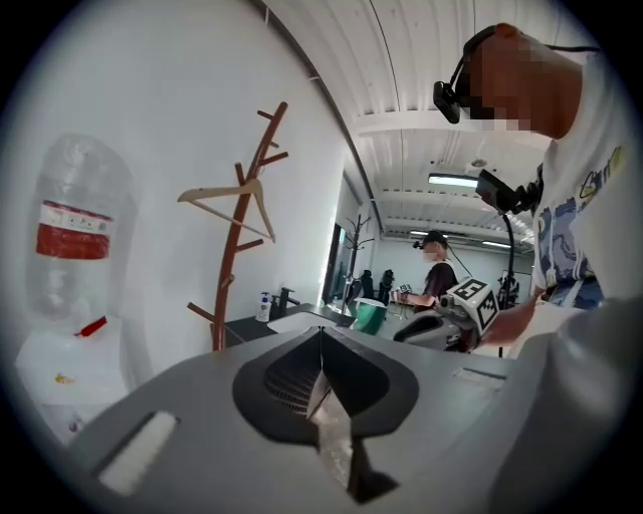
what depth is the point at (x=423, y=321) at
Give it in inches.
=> I'd estimate 9.8 inches.
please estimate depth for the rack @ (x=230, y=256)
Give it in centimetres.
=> Its depth is about 39.6 centimetres.
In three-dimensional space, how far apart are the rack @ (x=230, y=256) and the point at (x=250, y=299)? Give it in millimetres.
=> That's roughly 522 millimetres.
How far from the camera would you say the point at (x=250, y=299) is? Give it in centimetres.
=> Around 82.5 centimetres.
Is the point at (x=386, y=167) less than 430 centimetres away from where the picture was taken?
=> Yes
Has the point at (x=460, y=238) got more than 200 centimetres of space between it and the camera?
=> Yes
